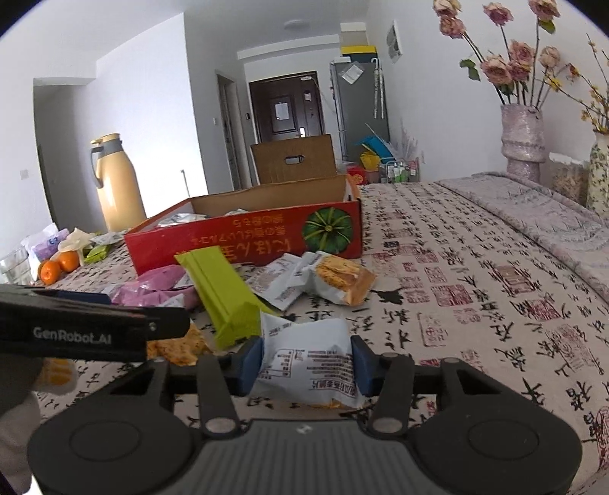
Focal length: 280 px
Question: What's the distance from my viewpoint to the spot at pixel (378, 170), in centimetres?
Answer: 227.5 centimetres

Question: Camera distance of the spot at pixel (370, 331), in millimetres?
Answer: 205 millimetres

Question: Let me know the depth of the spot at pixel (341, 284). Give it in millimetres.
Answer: 236 millimetres

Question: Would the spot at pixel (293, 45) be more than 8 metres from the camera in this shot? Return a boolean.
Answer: false

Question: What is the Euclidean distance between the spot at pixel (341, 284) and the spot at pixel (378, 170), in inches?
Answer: 87.8 inches

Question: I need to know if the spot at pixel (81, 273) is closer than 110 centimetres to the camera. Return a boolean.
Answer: true

